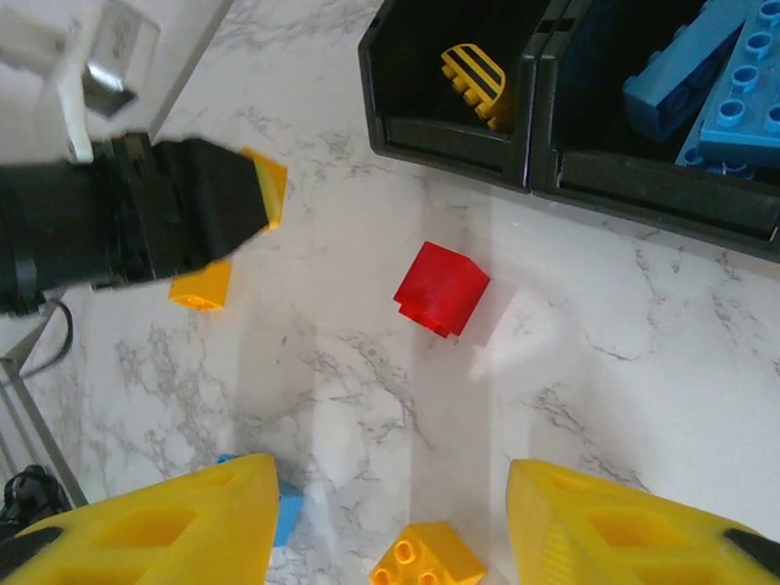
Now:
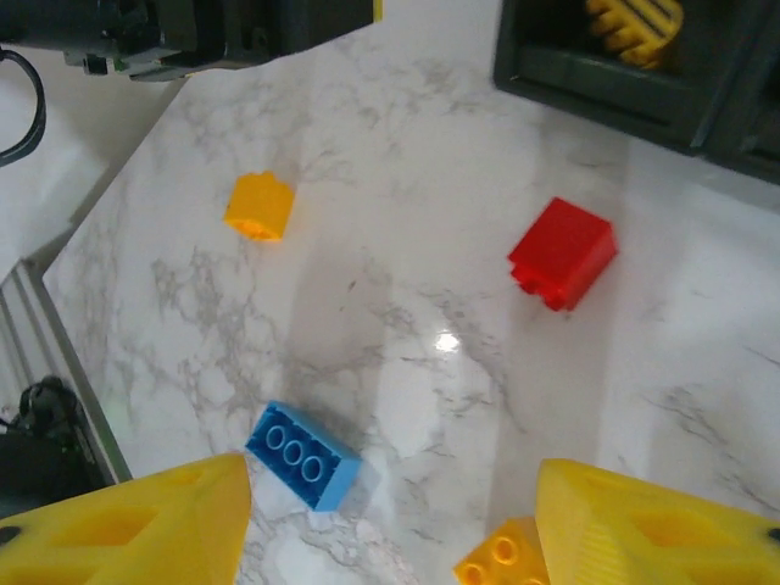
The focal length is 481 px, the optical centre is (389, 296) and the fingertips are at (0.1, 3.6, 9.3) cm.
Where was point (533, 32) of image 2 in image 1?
[404, 99]
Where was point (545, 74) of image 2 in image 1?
[409, 138]
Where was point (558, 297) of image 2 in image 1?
[439, 326]
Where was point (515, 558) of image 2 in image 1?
[413, 557]
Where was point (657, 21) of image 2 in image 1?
[490, 83]
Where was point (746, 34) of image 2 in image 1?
[529, 99]
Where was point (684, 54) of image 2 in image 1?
[516, 108]
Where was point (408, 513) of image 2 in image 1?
[347, 537]
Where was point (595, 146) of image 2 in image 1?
[465, 191]
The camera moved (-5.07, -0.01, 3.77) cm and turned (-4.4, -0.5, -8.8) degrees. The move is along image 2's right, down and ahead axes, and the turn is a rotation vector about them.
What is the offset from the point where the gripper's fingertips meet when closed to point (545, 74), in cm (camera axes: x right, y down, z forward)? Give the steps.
Same point in image 1: (409, 138)
Lens distortion: small
Corrected for the turn = (409, 138) rotated by (4.4, 0.5, 8.8) degrees = (441, 101)
Shift in x = 441 - 545 = -104 px
Pixels from centre = 441 - 389 = 52 px
Depth = (focal length * move right - pixels from centre * move ahead) / shift = (481 * (-5.07) - 52 * 3.77) / (-104) = (-2438.67 - 196.04) / (-104) = -2634.71 / (-104) = 25.3 cm
Right of the camera = (x - centre x) * depth / focal length = (545 - 389) * 25.3 / 481 = 8.2 cm
Down from the camera = (y - centre y) * depth / focal length = (74 - 296) * 25.3 / 481 = -11.7 cm
Offset = (right, down, depth) - fingertips = (8.2, -11.7, 25.3) - (0.1, 3.6, 9.3) = (8.1, -15.3, 16.0) cm
Between the fingers? no
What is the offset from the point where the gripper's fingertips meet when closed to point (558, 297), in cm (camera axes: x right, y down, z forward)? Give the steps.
Same point in image 1: (439, 326)
Lens distortion: small
Corrected for the turn = (439, 326) rotated by (4.4, 0.5, 8.8) degrees = (441, 297)
Shift in x = 441 - 558 = -117 px
Pixels from centre = 441 - 389 = 52 px
Depth = (focal length * move right - pixels from centre * move ahead) / shift = (481 * (-5.07) - 52 * 3.77) / (-117) = (-2438.67 - 196.04) / (-117) = -2634.71 / (-117) = 22.5 cm
Right of the camera = (x - centre x) * depth / focal length = (558 - 389) * 22.5 / 481 = 7.9 cm
Down from the camera = (y - centre y) * depth / focal length = (297 - 296) * 22.5 / 481 = 0.0 cm
Offset = (right, down, depth) - fingertips = (7.9, 0.0, 22.5) - (0.1, 3.6, 9.3) = (7.8, -3.6, 13.2) cm
Between the fingers? no
